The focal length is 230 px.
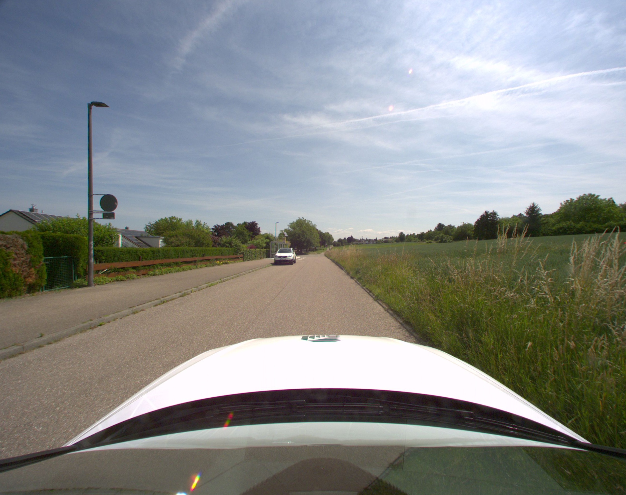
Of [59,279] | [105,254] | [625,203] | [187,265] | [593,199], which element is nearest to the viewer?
[59,279]

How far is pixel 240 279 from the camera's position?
460 inches

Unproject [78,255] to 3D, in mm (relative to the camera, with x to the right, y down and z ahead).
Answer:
(-8059, 313, 7908)

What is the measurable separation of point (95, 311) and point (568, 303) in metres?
8.04

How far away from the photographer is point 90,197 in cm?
791

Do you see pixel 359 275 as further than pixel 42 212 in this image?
No

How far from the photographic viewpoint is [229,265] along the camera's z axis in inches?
716

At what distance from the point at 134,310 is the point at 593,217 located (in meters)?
105

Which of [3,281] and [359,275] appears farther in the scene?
[359,275]

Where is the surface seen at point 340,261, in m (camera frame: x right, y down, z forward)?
(1.90, 1.25, 19.17)

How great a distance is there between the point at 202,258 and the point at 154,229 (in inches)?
3067

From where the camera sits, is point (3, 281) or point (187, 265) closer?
point (3, 281)

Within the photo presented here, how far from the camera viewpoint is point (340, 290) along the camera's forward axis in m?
8.19

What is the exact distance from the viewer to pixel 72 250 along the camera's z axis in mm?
7820

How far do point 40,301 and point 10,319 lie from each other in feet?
5.64

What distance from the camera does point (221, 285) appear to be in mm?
9761

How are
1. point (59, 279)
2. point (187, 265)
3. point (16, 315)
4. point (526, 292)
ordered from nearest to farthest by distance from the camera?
point (526, 292) → point (16, 315) → point (59, 279) → point (187, 265)

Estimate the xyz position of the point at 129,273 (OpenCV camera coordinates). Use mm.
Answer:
(-8033, 1144, 10019)

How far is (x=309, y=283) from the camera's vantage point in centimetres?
991

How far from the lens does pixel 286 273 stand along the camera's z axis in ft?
46.3

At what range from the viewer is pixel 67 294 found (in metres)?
6.78

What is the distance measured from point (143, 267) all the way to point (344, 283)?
9.21 metres

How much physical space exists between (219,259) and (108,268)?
10186mm
